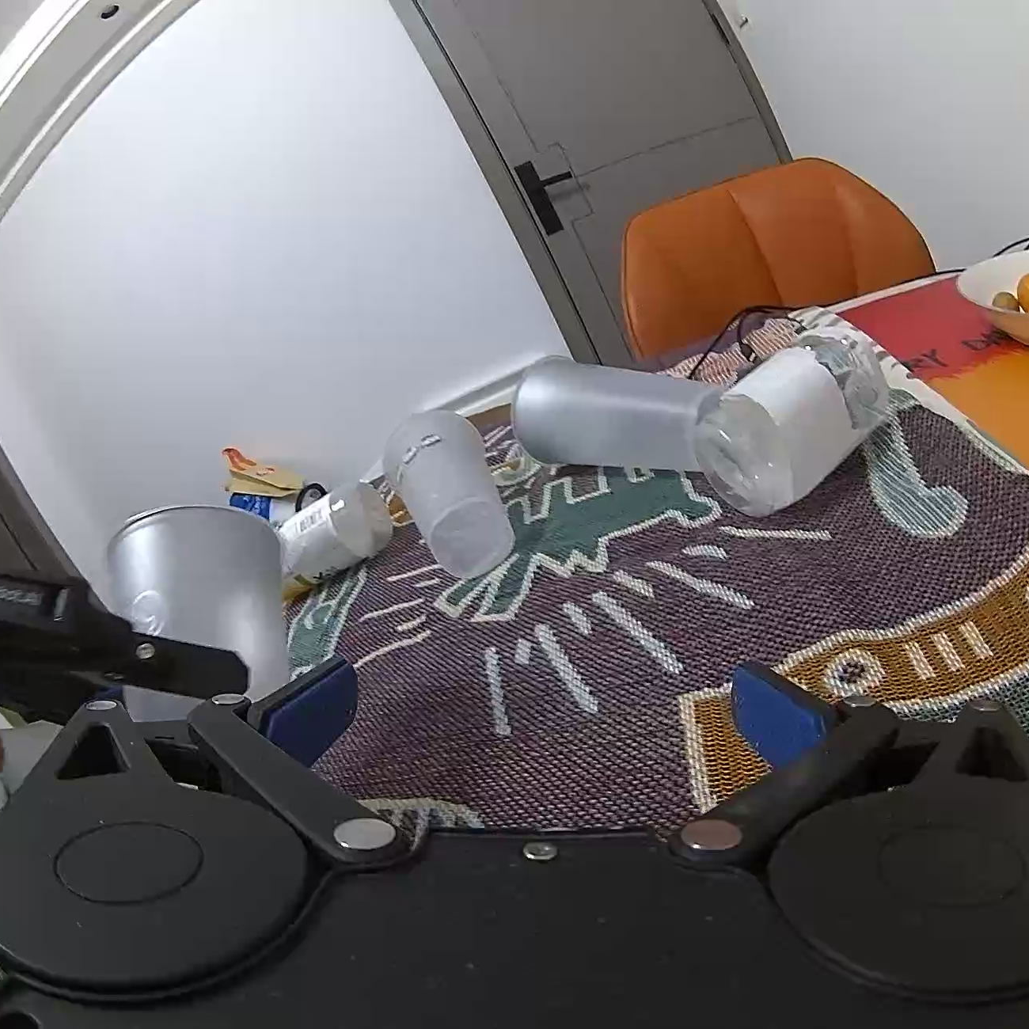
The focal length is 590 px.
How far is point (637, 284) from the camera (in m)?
0.748
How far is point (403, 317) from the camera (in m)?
1.730
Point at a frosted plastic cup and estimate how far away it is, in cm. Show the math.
Location: (432, 459)
Endpoints: (412, 515), (489, 470)
Apparent size = sqrt((489 - 412)**2 + (515 - 470)**2) = 89 px
Physical size ~ 6.1 cm
Depth = focal length * physical size / apparent size = 590 * 6.1 / 89 = 40.4 cm
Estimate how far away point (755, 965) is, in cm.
3.7
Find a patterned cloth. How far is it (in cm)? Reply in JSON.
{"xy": [551, 691], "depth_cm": 25.5}
